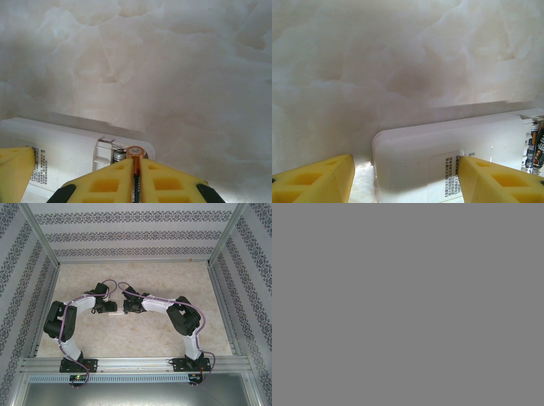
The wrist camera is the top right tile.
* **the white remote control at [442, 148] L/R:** right
